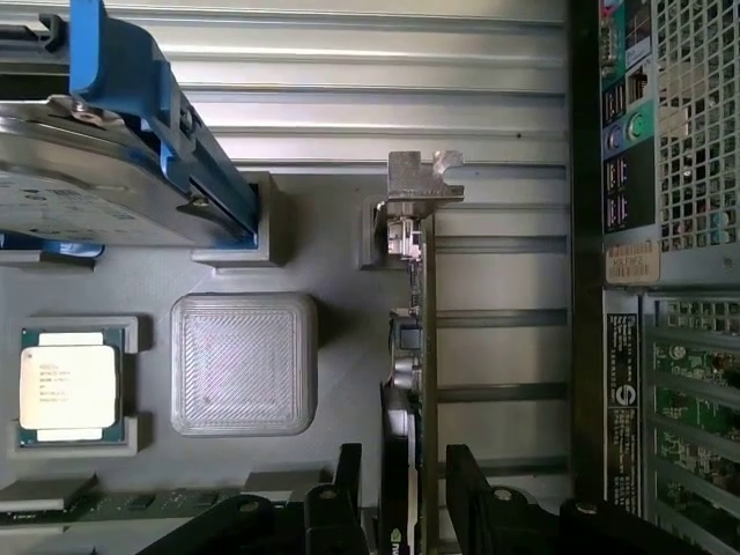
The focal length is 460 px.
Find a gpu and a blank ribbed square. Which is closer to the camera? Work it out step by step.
Gpu: pixel (427, 348), depth ≈ 15.3 cm
Blank ribbed square: pixel (242, 364), depth ≈ 8.8 cm
Compare the depths: 8.8 < 15.3
Answer: blank ribbed square
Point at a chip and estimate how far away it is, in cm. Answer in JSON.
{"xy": [69, 385], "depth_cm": 20.4}
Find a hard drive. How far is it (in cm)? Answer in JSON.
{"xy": [104, 174], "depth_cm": 10.5}
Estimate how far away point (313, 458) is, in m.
0.225
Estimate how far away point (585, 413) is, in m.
0.226
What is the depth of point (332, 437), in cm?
22.6
